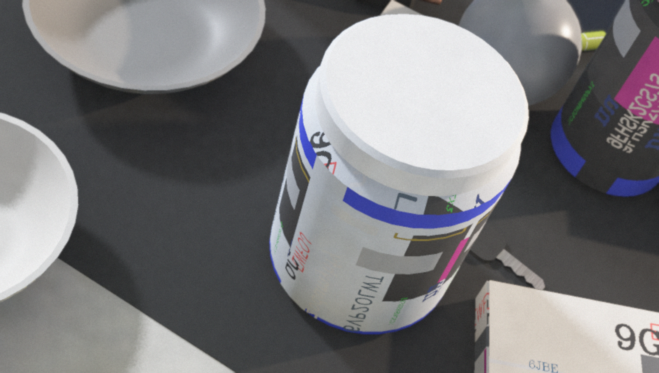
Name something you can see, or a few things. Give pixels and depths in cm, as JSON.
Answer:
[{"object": "key", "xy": [495, 250], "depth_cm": 44.8}]

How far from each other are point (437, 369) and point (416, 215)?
0.108 m

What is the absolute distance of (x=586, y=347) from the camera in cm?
40.8

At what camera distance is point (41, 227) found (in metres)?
0.402

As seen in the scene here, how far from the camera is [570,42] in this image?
46.7cm

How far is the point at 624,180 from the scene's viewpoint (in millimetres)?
468

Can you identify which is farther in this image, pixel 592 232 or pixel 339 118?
pixel 592 232

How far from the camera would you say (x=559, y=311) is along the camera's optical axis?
41.6 centimetres

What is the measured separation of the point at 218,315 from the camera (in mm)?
404

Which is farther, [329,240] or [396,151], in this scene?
[329,240]

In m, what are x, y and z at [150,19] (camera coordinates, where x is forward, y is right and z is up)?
(0.494, -0.097, 0.091)

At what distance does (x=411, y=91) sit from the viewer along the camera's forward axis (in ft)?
1.097

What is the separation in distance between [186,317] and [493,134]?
0.160m

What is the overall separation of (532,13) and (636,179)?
0.100 m

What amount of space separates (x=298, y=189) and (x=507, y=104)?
8.8 cm

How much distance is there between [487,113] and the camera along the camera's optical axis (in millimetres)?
335

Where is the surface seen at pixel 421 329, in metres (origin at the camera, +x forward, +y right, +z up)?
(0.418, 0.042, -0.065)

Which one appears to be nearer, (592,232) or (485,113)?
(485,113)
